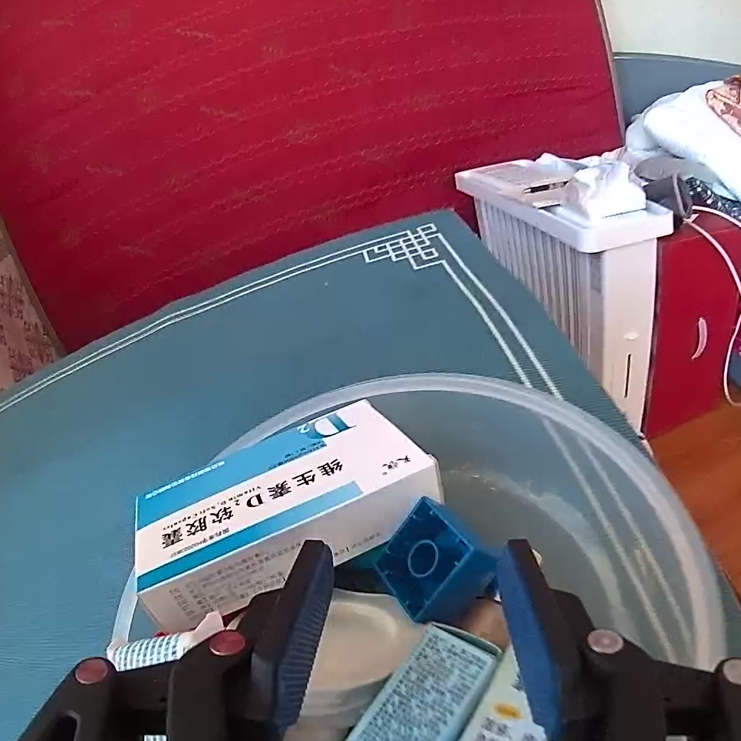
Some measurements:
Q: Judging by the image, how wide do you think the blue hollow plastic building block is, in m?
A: 0.036 m
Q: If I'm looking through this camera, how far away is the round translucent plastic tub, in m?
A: The round translucent plastic tub sits about 0.191 m away.
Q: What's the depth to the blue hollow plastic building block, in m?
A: Close to 0.150 m.
